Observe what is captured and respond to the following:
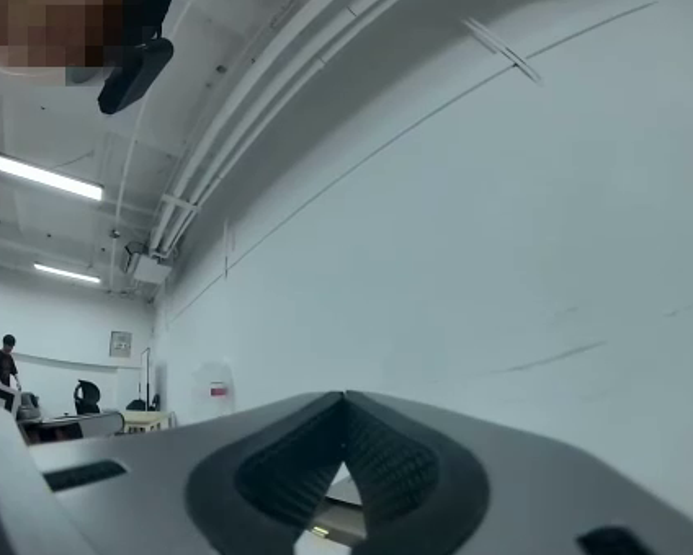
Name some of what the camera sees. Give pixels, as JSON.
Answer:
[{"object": "ceiling light", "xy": [48, 178]}]

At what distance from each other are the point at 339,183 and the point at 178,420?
120.35 inches

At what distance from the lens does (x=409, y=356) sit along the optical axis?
2.705 ft

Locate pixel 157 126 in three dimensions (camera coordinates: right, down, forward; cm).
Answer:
(-181.0, -143.1, 179.4)

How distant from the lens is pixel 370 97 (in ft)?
4.02

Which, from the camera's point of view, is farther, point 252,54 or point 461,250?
point 252,54

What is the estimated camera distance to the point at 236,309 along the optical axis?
5.591 ft

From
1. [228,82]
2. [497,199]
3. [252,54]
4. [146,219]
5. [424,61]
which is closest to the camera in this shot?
[497,199]

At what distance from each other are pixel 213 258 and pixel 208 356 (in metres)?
0.90

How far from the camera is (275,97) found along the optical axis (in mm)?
1245

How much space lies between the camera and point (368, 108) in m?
1.21

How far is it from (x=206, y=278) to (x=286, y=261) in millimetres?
1311

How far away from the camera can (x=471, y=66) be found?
0.83m

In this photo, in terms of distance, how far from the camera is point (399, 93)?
42.69 inches

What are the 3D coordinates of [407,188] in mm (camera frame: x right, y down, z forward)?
(250, -362, 955)

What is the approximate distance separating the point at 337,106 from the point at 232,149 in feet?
2.50

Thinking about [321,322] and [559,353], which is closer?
[559,353]

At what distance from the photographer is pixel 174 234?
2.17 m
